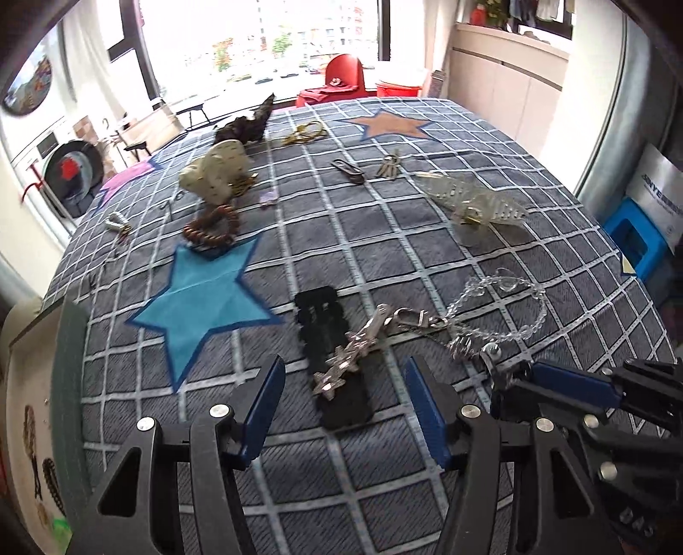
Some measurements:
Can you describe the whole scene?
A table covered with a grey checked cloth has various hair clips, bracelets and other small accessories spread over it. Dark gripper jaws with blue pads reach in from the bottom of the view. Behind the table there are bright windows and a red chair.

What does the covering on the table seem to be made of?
It seems to be made of woven fabric.

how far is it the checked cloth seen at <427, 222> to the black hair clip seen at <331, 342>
5.0 inches

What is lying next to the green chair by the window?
The chair by the window is red, not green.

